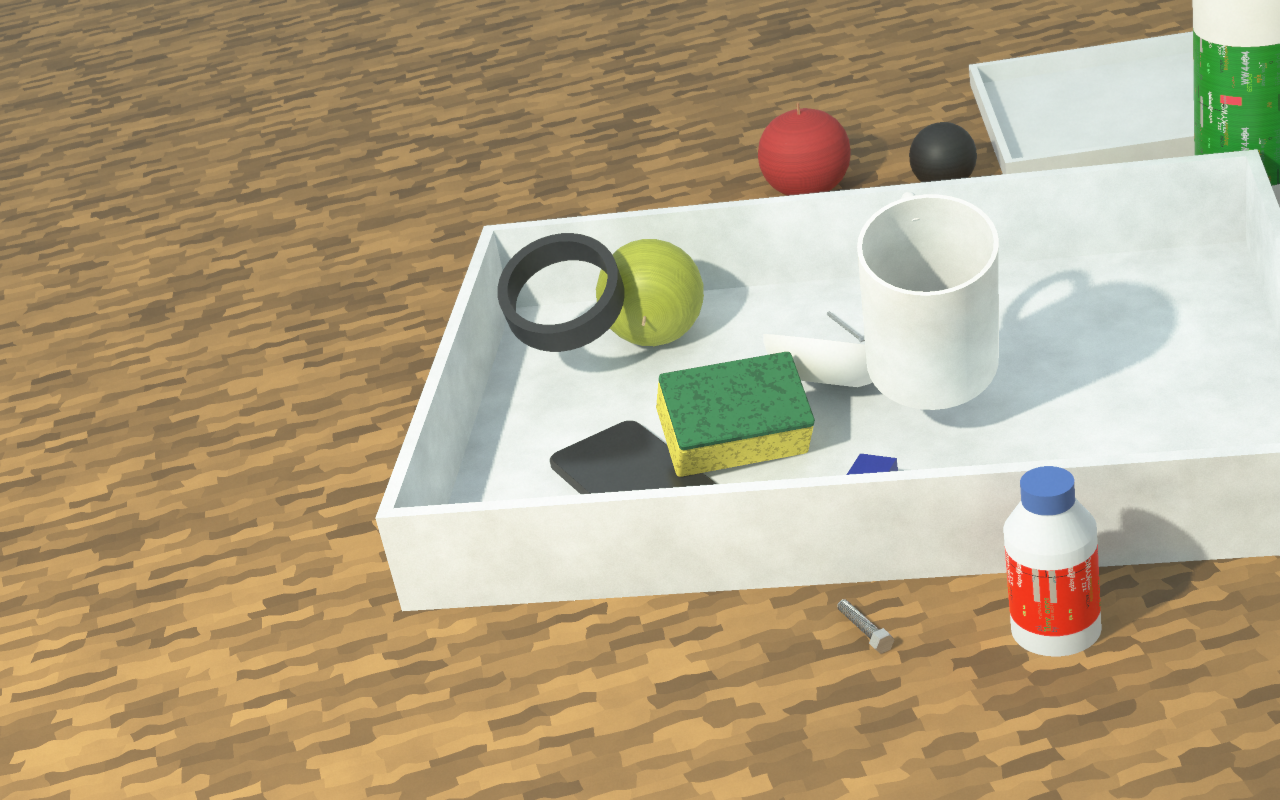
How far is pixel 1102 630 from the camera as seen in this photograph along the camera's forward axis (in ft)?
3.709

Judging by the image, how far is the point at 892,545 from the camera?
118.8 centimetres

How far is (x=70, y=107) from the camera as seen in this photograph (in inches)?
85.01

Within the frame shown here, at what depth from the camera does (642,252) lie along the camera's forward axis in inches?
57.06

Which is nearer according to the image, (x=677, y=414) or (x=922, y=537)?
(x=922, y=537)

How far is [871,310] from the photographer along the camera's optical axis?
4.095 ft

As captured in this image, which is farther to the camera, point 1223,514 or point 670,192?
point 670,192

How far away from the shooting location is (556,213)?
1726 mm

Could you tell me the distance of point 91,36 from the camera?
2359 mm

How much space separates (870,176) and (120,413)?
66.6 centimetres

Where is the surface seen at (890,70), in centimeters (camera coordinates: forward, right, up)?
(187.7, 24.3, 32.0)

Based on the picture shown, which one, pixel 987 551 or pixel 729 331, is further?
pixel 729 331

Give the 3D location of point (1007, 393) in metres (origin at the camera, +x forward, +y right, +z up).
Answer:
(1.355, 0.258, 0.005)

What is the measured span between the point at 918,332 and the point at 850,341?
0.218 metres

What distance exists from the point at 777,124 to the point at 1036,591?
0.654 m

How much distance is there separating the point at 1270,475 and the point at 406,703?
1.749 ft

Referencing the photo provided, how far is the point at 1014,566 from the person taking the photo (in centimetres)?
110.0
